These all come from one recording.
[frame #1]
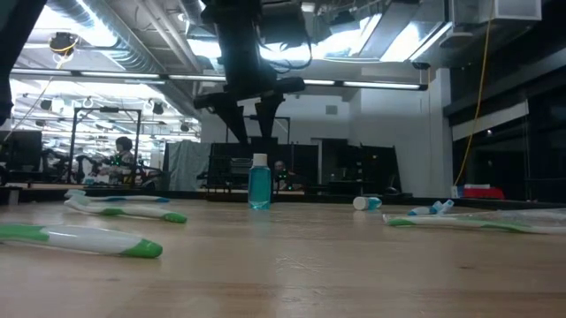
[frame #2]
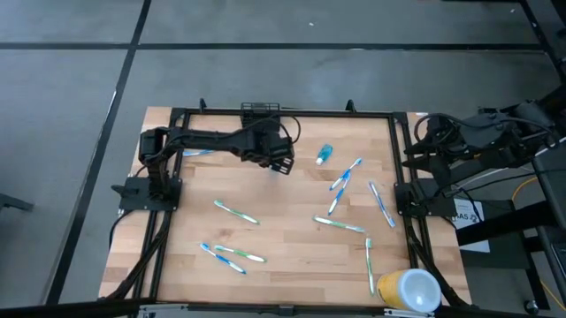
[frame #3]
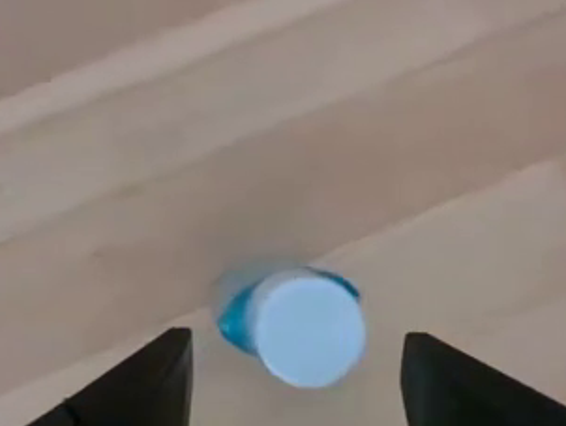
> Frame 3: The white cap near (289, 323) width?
2.3 cm
